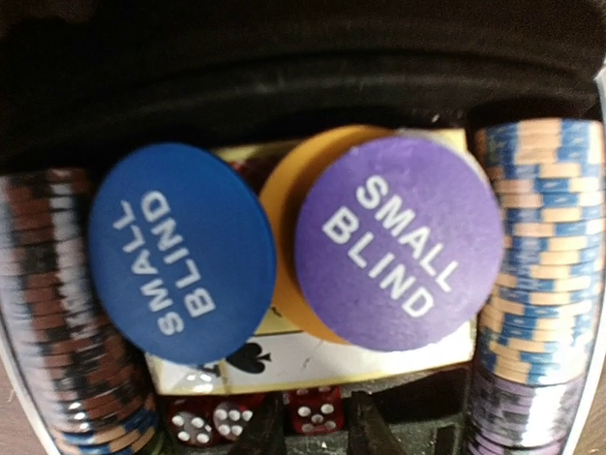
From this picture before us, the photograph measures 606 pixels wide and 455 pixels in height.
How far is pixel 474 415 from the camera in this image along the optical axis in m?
0.084

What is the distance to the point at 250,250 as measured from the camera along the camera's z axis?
0.061 meters

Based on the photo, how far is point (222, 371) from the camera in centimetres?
7.9

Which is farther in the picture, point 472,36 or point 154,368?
point 154,368

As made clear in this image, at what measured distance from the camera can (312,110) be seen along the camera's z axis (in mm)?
72

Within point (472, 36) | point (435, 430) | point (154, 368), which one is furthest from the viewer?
point (435, 430)

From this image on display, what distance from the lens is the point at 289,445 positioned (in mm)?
105

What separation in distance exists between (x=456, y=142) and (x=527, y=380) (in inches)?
2.65

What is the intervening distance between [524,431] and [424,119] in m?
0.095

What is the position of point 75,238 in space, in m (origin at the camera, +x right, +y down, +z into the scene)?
(-0.056, 0.002, 0.067)

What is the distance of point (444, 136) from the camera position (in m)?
0.074

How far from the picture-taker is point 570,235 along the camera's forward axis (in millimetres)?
59

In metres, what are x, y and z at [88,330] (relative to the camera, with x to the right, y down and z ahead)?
(-0.055, 0.026, 0.068)

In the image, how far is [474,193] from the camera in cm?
6.4

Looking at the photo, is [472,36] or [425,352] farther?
[425,352]

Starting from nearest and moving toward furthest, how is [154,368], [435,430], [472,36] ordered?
[472,36] < [154,368] < [435,430]

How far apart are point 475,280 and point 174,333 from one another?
0.223 feet

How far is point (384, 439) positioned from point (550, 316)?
51 millimetres

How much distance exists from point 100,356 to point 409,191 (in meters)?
0.085

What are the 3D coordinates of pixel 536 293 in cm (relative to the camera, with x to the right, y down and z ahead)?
(5.8, 1.6, 6.5)

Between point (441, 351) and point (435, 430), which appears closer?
point (441, 351)

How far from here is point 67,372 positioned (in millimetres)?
63

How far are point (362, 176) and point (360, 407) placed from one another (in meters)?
0.061
